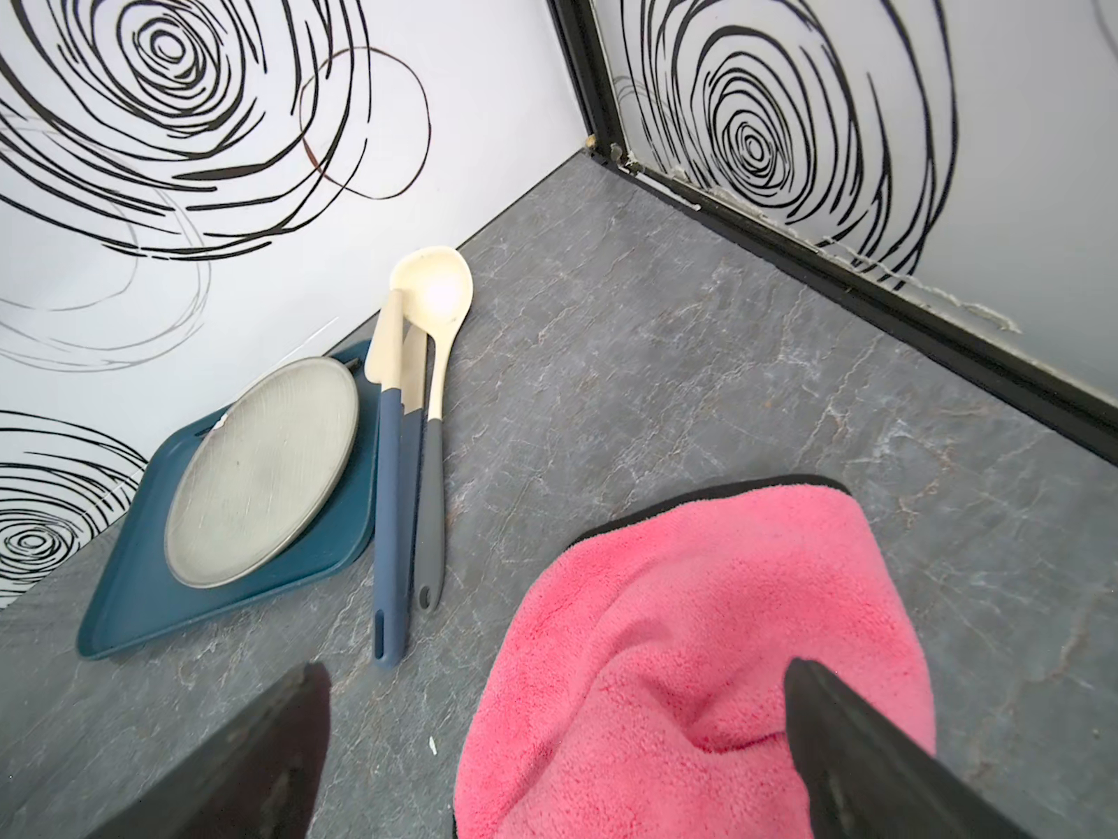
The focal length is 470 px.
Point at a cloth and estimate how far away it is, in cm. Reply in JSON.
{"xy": [700, 617], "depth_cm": 19.2}
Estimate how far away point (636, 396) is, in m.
0.32
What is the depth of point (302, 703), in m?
0.08
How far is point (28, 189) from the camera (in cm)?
36.6
